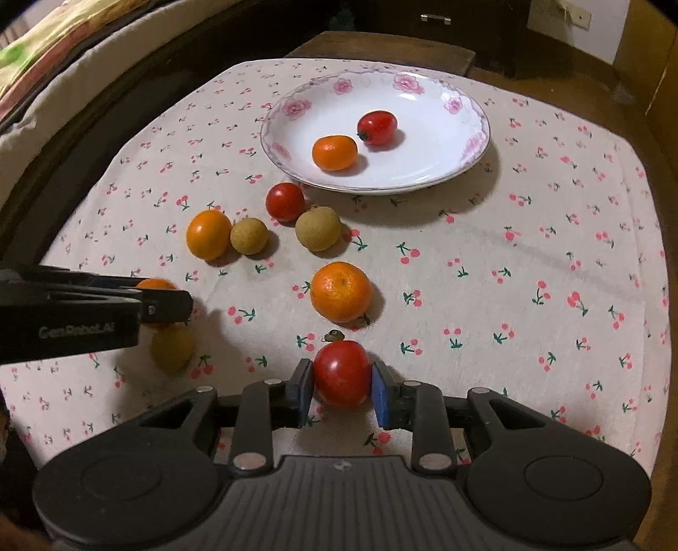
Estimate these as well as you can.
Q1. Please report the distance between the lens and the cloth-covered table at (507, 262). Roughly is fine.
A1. about 19cm

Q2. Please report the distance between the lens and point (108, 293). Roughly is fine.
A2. about 11cm

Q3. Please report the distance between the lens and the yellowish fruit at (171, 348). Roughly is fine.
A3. about 18cm

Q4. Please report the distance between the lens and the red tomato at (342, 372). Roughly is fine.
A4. about 13cm

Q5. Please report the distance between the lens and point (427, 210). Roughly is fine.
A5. about 22cm

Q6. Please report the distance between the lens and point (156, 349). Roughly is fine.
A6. about 17cm

